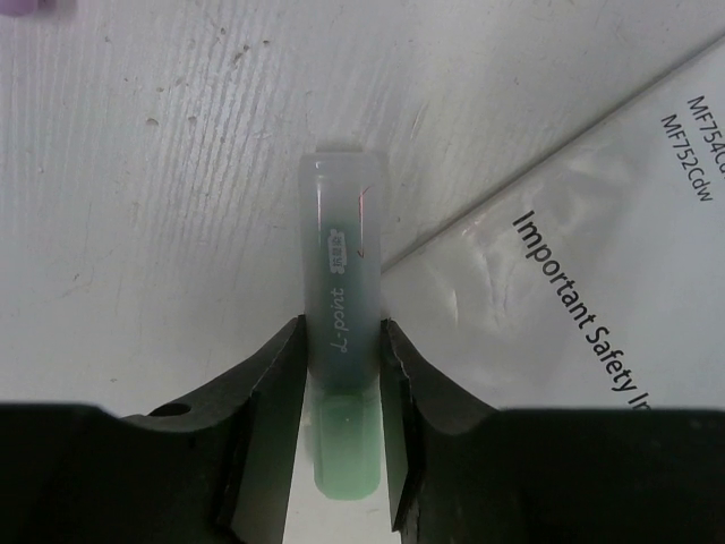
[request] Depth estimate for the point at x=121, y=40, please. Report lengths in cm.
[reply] ~12.2cm.
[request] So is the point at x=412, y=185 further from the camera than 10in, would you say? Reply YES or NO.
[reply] NO.
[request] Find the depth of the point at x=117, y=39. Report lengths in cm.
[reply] ~12.2cm.
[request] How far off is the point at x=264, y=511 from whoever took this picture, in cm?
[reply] ~8.5cm.
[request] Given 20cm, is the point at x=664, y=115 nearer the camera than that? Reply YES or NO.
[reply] YES.
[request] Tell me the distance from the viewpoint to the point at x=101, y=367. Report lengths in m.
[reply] ~0.161m.
